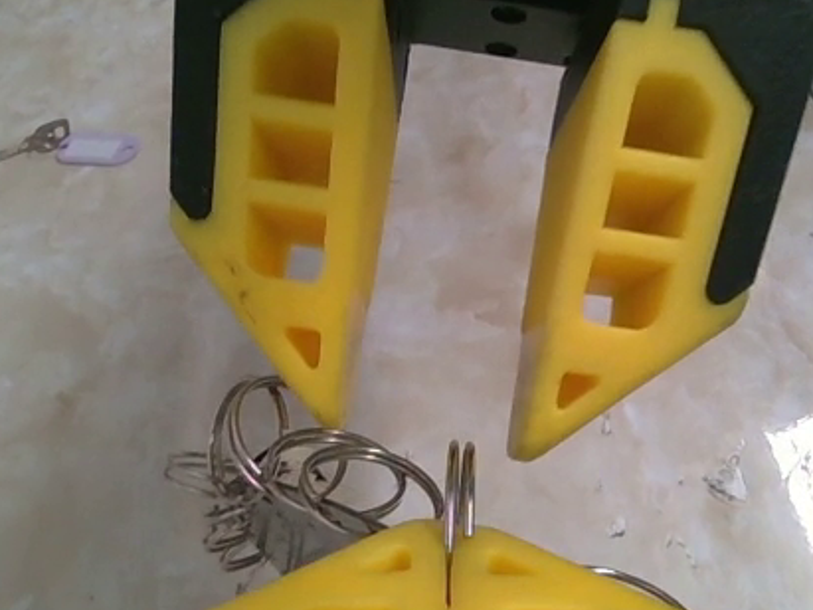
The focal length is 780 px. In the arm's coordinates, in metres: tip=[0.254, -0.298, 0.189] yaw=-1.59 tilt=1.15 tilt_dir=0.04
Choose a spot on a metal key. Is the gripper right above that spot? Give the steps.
Metal key: at (54, 131)
Going straight down, the gripper lands: below the image
Offset right in the image ≈ -0.251 m
Offset up in the image ≈ 0.315 m
Image right, in the arm's axes = (cos(yaw), sin(yaw)) = (cos(-1.59), sin(-1.59)) = (-0.019, -1.000)
Image up, in the arm's axes = (-sin(yaw), cos(yaw)) = (1.000, -0.019)
Move = offset right · image right + offset up · image up = -0.251 · (-0.019, -1.000) + 0.315 · (1.000, -0.019) = (0.320, 0.245) m
New position = tip + move = (0.254, -0.298) + (0.320, 0.245) = (0.574, -0.053) m
Length of the move = √(0.320² + 0.245²) = 0.403 m
Lined up (within 0.02 m)? 0.403 ≥ 0.02, so no
